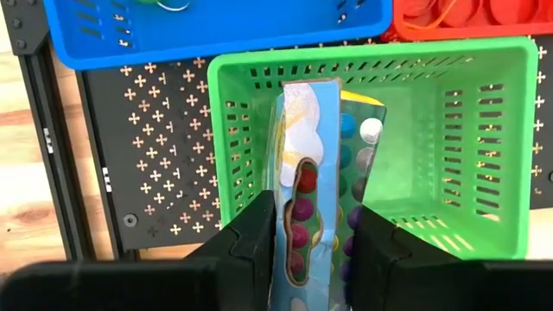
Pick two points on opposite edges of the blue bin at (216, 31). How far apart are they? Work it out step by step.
Actual span ≈ 14.9 cm
Edges: (51, 35), (378, 35)
Apparent span = 378 - 51 = 327 px
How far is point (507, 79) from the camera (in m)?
0.136
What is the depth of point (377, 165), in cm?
19.1
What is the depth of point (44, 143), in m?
0.307
